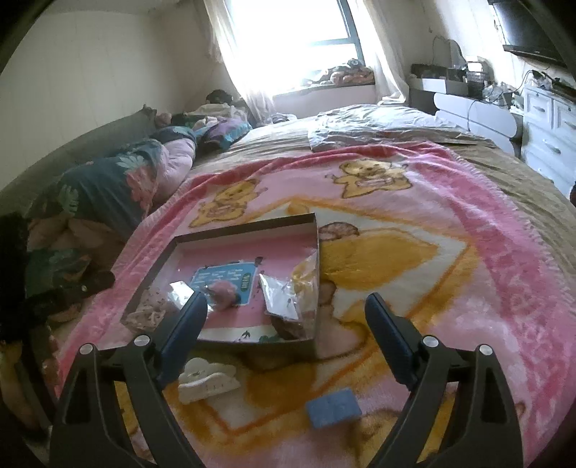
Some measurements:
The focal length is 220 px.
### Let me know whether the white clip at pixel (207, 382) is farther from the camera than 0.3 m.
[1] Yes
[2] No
2

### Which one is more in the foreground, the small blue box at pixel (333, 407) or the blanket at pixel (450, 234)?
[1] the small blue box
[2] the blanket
1

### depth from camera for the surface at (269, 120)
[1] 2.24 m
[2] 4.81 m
1

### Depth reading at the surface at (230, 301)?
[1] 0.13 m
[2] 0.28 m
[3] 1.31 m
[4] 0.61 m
2

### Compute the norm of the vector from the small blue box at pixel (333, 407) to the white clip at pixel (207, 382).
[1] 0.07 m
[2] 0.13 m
2

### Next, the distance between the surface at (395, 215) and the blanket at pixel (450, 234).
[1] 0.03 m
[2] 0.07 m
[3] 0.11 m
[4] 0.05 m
3

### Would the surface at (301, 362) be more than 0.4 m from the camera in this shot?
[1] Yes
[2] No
2

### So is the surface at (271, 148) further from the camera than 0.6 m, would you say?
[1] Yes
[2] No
1

